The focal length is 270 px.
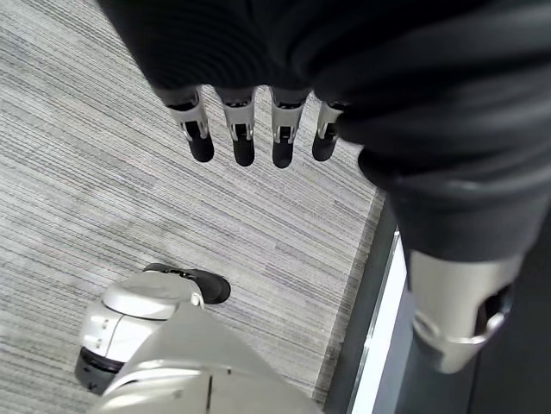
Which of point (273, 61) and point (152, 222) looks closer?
point (273, 61)

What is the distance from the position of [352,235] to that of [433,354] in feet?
2.230

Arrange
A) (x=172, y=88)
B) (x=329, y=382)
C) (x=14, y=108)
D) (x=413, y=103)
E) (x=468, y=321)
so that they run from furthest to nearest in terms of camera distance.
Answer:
(x=329, y=382), (x=14, y=108), (x=172, y=88), (x=468, y=321), (x=413, y=103)

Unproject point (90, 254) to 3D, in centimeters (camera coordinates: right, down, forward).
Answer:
(-36.0, 9.2, 53.0)

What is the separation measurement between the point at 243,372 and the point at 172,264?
47.4 centimetres

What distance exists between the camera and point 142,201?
1.899 ft

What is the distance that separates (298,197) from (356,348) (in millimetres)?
379

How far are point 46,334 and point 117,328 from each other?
0.376 metres

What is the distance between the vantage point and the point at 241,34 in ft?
0.205

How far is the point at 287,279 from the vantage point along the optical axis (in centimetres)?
65.5

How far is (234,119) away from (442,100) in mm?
133

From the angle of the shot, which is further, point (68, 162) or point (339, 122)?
point (68, 162)

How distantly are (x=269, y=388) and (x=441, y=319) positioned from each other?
101mm

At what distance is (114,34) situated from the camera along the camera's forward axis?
621 mm

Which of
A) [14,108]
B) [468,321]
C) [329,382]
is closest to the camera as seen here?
[468,321]

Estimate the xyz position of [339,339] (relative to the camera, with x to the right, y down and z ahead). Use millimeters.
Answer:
(163, 339, 669)

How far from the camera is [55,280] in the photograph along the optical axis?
504 mm

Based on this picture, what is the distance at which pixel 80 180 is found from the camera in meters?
0.548

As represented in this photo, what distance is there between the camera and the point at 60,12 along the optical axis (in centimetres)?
59.1

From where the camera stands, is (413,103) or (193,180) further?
(193,180)

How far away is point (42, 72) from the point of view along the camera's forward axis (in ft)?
1.839

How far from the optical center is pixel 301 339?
0.638 metres

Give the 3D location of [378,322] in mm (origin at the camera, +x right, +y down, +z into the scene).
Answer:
(216, 243, 553)
